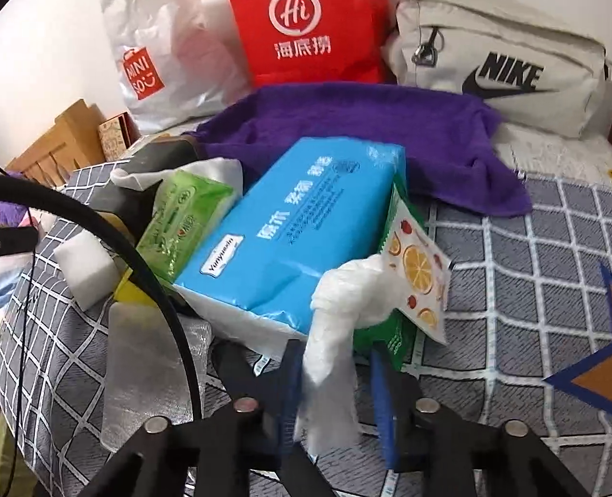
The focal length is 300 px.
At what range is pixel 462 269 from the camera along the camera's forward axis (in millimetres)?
178

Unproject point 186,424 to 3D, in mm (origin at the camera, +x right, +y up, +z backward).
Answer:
(-34, -47, -66)

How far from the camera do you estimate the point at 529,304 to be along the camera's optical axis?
0.488 ft

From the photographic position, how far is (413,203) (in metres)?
0.23

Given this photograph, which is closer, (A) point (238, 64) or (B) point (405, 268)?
(B) point (405, 268)

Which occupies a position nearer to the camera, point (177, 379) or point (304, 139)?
point (177, 379)

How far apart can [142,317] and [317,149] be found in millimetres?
169

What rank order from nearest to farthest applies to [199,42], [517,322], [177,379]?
[517,322], [177,379], [199,42]

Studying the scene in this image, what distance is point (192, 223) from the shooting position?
0.17 metres

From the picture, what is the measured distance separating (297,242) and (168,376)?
124 mm

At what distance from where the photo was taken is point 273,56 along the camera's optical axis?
41.7 centimetres

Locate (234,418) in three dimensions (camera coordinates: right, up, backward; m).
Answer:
(-0.020, -0.044, -0.068)

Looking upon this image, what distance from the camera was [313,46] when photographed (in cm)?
38.0

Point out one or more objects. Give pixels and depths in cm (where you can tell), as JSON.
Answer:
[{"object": "purple towel", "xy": [378, 137]}, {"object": "black strap", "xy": [312, 476], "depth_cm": 11.7}, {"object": "Nike pouch", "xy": [499, 60], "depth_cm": 26.5}, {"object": "blue tissue pack", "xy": [291, 229], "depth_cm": 15.0}, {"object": "knotted white cloth", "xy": [336, 335], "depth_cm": 10.3}, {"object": "clear plastic bag", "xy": [152, 369]}]

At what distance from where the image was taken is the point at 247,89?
1.634 ft

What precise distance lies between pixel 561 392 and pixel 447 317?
0.286 ft

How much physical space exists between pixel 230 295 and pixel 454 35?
0.40 metres

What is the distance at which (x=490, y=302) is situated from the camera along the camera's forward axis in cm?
15.6
